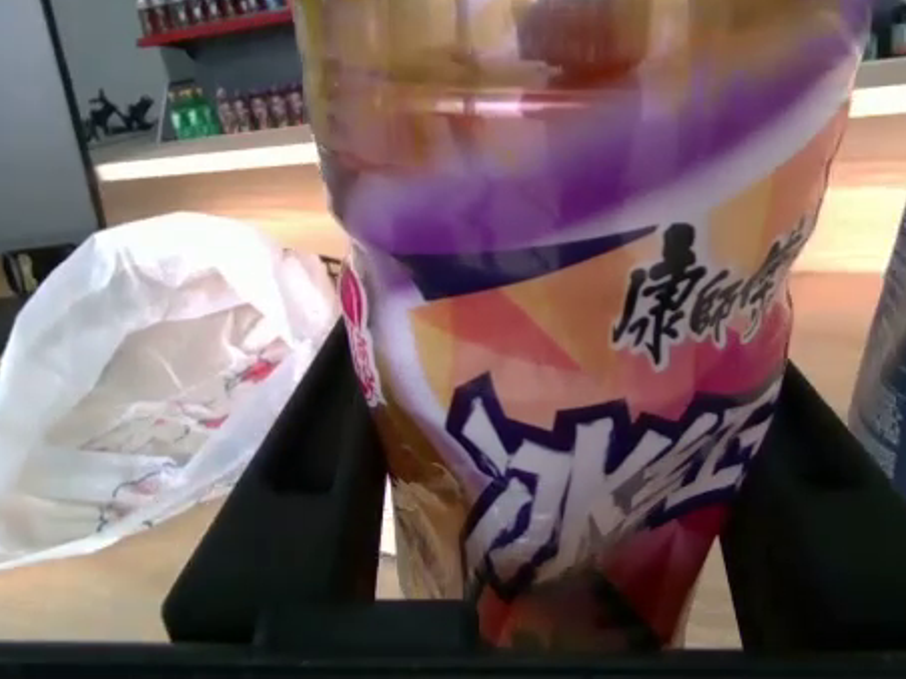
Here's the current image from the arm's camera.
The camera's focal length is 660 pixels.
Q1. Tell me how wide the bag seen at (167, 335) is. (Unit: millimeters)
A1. 299

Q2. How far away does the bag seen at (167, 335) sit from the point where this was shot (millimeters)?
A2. 628

